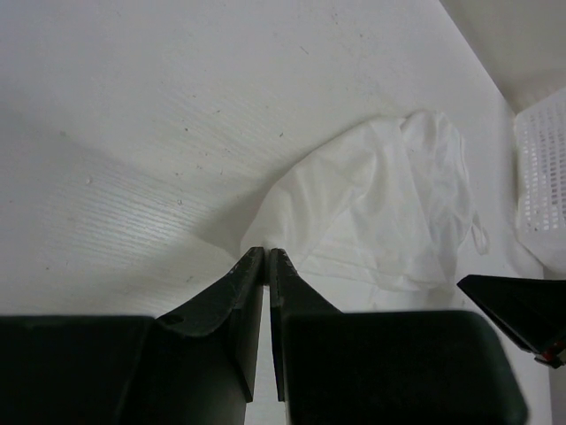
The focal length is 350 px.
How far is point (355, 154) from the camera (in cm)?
31.8
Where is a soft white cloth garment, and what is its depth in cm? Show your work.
Position in the image: (376, 208)
Edges: (337, 136), (373, 283)
Span in pixels = sqrt((373 - 337)^2 + (283 - 136)^2) = 151 px
True span ≈ 13.6 cm
Distance from the camera = focal length * true span / span in pixels = 350 * 13.6 / 151 = 31.5 cm
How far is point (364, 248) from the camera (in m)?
0.314
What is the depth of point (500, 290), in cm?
30.9
